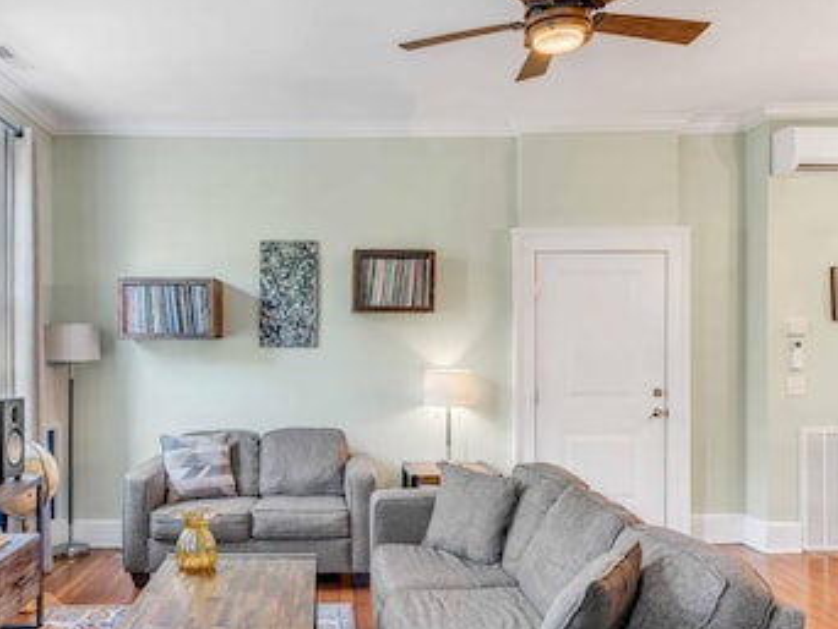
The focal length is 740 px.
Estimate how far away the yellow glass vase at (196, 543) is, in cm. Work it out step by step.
Edges: (196, 510), (196, 575)
Actual size ≈ 25.9 cm
Size in the image = 575 - 510 = 65 px
Depth = focal length · actual size / size in the image = 740 · 25.9 / 65 = 294.9 cm
